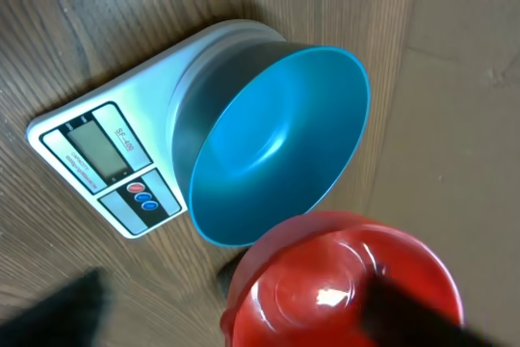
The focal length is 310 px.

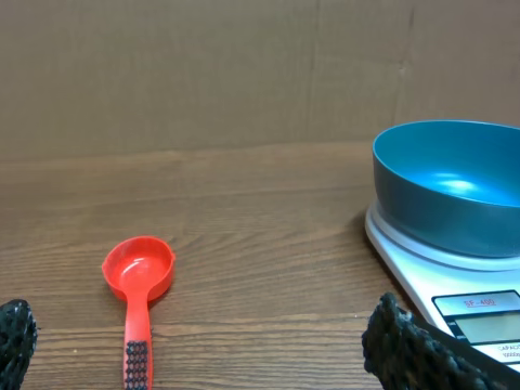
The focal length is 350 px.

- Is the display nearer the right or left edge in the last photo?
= right
